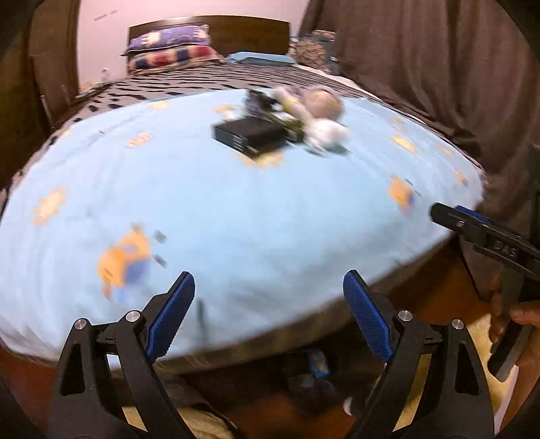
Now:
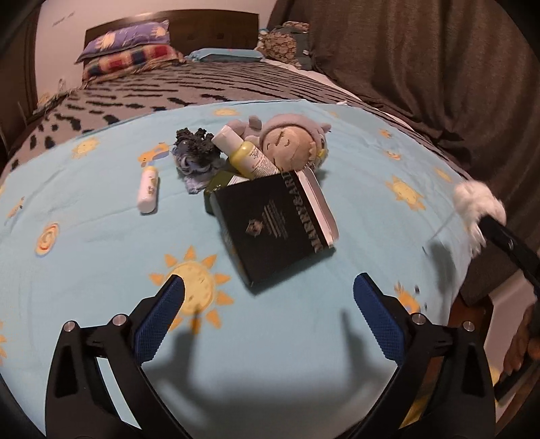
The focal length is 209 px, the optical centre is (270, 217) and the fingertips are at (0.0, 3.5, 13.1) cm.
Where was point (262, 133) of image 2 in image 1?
[303, 96]
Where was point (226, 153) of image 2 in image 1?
[281, 103]
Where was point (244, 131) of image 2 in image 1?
[292, 94]
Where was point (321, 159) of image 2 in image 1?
[340, 111]
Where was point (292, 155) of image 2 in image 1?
[323, 107]
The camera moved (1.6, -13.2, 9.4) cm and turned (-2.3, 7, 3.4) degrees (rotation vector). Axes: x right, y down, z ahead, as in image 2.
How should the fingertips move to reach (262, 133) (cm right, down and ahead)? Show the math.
In image 1: (303, 96)
Lens distortion: too large to triangulate
Depth ≈ 21.9 cm
Right of the camera ≈ -1.0 cm
Down from the camera ≈ -9.4 cm
From the fingertips = (right, down, depth) - fingertips = (-1.0, -9.4, 21.9) - (0.0, 3.5, 13.1) = (-1.0, -12.9, 8.8) cm
Would the fingertips close on that exact spot? no
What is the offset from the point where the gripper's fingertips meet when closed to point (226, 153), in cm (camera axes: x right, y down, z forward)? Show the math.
In image 1: (281, 103)
Lens distortion: too large to triangulate
Depth ≈ 19.6 cm
Right of the camera ≈ -4.4 cm
Down from the camera ≈ -6.4 cm
From the fingertips = (right, down, depth) - fingertips = (-4.4, -6.4, 19.6) - (0.0, 3.5, 13.1) = (-4.4, -9.9, 6.5) cm
Would the fingertips close on that exact spot? no
